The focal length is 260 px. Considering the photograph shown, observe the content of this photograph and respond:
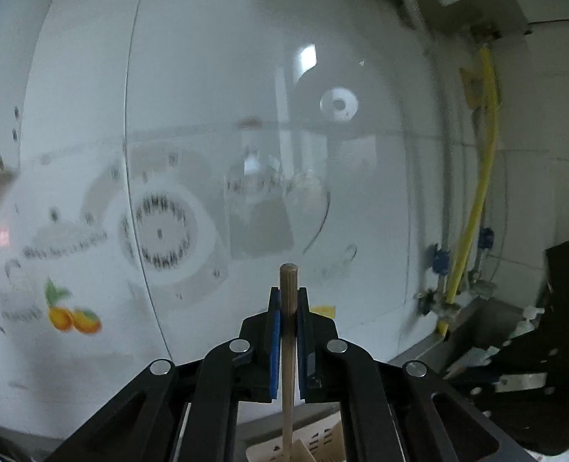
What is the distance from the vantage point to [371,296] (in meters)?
0.320

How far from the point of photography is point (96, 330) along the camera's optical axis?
0.191m

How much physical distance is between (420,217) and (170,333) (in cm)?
35.4

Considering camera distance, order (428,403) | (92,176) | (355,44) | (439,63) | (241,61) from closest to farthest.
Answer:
(428,403)
(92,176)
(241,61)
(355,44)
(439,63)

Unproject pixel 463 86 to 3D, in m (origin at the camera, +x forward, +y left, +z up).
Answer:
(0.358, -0.356, 0.289)

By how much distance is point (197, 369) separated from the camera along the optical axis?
71mm

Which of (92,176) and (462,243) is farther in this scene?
(462,243)

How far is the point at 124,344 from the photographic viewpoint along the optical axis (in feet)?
0.670

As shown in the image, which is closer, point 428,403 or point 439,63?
point 428,403

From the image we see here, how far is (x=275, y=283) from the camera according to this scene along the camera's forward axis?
26.1cm

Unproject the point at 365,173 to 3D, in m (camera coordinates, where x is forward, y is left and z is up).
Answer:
(0.285, -0.094, 0.068)

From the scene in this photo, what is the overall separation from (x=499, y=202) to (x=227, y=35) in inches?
23.18

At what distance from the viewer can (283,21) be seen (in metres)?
0.215

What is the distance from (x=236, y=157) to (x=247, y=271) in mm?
108

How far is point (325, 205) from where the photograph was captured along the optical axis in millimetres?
270

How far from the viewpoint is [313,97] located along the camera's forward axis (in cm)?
24.5

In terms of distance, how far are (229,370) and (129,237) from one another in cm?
18.0
